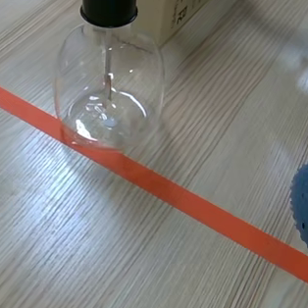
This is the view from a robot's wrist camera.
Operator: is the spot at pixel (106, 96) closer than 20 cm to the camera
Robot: No
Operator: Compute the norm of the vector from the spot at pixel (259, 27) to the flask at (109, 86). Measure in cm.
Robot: Around 24.6 cm
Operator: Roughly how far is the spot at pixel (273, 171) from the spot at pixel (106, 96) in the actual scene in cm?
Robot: Around 15.7 cm
